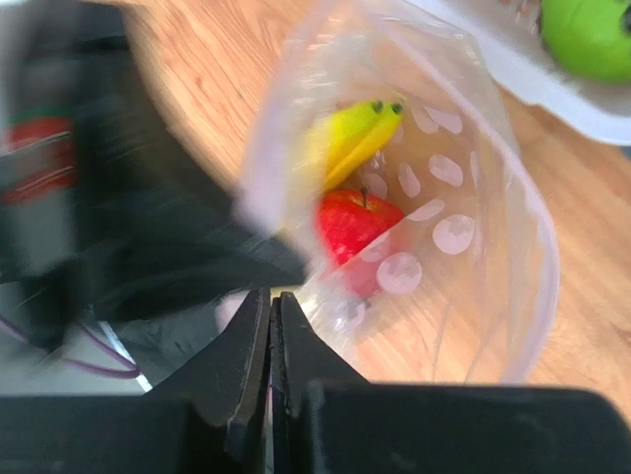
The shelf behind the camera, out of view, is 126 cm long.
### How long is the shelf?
The shelf is 126 cm long.

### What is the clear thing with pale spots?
It is a see-through plastic bag.

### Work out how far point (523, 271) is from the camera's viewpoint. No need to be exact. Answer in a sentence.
Point (523, 271) sits about 39 cm away.

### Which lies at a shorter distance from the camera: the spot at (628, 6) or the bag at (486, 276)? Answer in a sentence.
The spot at (628, 6) is closer.

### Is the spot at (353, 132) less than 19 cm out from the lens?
No.

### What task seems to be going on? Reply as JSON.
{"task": "putting fruit into a bag"}

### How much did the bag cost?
Can't tell from the photo.

